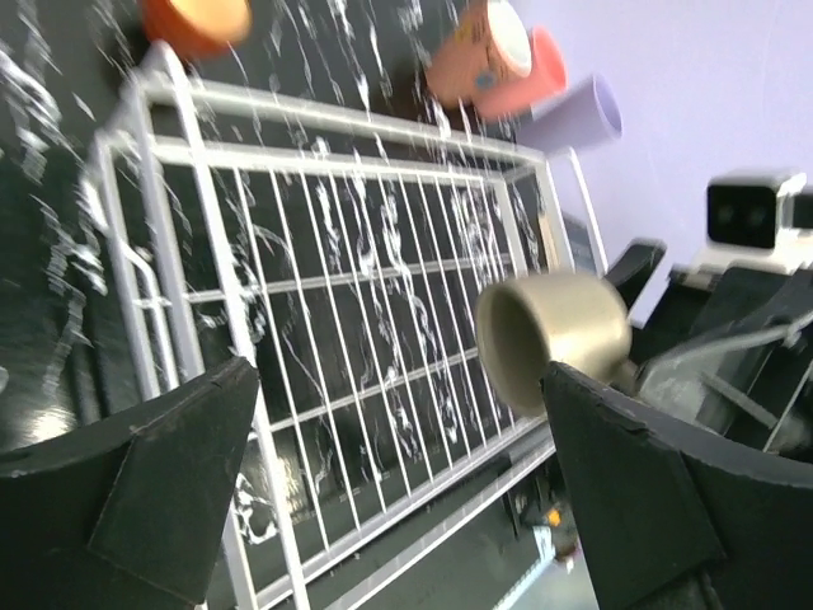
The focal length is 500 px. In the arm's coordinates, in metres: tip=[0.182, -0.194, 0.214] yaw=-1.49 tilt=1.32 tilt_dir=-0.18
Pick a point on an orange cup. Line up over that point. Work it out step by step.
Orange cup: at (198, 28)
Going straight down, the gripper lands at: (149, 424)
Offset right in the image: about -0.031 m, ignoring height (the point only appears right of the landing spot because of the viewpoint)
Offset up in the image: about 0.238 m
Image right, in the arm's axes = (cos(yaw), sin(yaw)) = (cos(-1.49), sin(-1.49)) = (0.081, -0.997)
Image up, in the arm's axes = (-sin(yaw), cos(yaw)) = (0.997, 0.081)
Move = offset right * image right + offset up * image up = -0.031 * (0.081, -0.997) + 0.238 * (0.997, 0.081) = (0.235, 0.050) m
Goal = tip + move = (0.182, -0.194) + (0.235, 0.050) = (0.417, -0.144) m
Distance to move = sqrt(0.235^2 + 0.050^2) = 0.240 m
Lined up before moving (within 0.02 m)? 0.240 >= 0.02, so no
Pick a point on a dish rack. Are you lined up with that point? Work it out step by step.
Dish rack: at (447, 200)
Going straight down, the gripper lands at: (149, 424)
Offset right in the image: about 0.271 m
Offset up in the image: about 0.270 m
Image right, in the arm's axes = (cos(yaw), sin(yaw)) = (cos(-1.49), sin(-1.49)) = (0.081, -0.997)
Image up, in the arm's axes = (-sin(yaw), cos(yaw)) = (0.997, 0.081)
Move = offset right * image right + offset up * image up = 0.271 * (0.081, -0.997) + 0.270 * (0.997, 0.081) = (0.291, -0.248) m
Goal = tip + move = (0.182, -0.194) + (0.291, -0.248) = (0.473, -0.442) m
Distance to move = sqrt(0.291^2 + (-0.248)^2) = 0.382 m
Lined up (within 0.02 m)? 0.382 >= 0.02, so no
